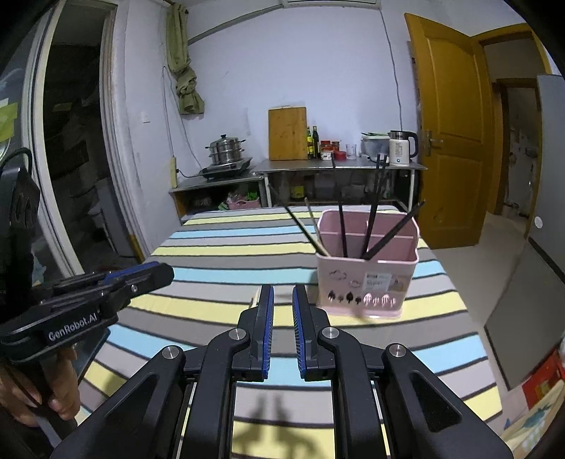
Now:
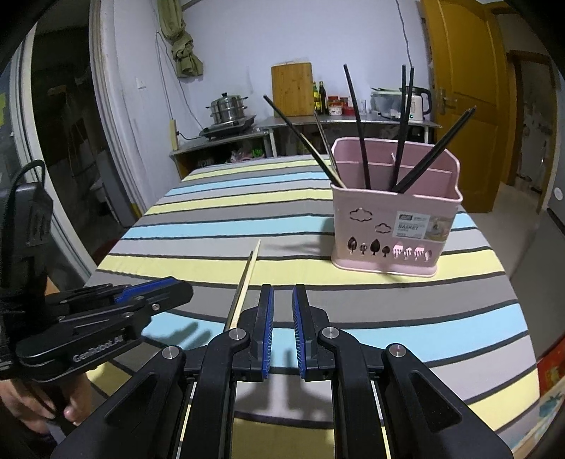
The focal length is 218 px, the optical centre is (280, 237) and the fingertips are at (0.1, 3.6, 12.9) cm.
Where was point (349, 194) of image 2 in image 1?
[329, 261]
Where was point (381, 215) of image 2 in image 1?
[353, 275]
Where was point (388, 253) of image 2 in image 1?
[360, 302]
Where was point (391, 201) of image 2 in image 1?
[360, 265]
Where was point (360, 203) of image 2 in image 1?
[337, 267]
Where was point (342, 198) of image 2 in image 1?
[323, 263]
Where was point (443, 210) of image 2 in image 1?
[402, 270]
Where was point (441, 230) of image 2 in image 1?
[401, 284]
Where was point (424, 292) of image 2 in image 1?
[390, 330]
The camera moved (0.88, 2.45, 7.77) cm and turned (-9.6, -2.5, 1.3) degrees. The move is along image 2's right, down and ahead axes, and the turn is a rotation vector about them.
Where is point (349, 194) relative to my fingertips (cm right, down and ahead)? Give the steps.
Same point in image 1: (329, 261)
Lens distortion: too large to triangulate
Depth ~ 20.4 cm
Right of the camera ~ 6.8 cm
Down from the camera ~ -4.2 cm
Offset = (right, down, depth) - fingertips = (6.8, -4.2, 20.4) - (0.1, 3.6, 12.9) = (6.7, -7.8, 7.5) cm
Would closing now pinch that exact spot? no
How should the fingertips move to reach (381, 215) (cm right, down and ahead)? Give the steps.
Same point in image 1: (353, 275)
Lens distortion: too large to triangulate
Depth ~ 20.5 cm
Right of the camera ~ 10.3 cm
Down from the camera ~ -2.2 cm
Offset = (right, down, depth) - fingertips = (10.3, -2.2, 20.5) - (0.1, 3.6, 12.9) = (10.2, -5.8, 7.6) cm
Would closing now pinch that exact spot? no
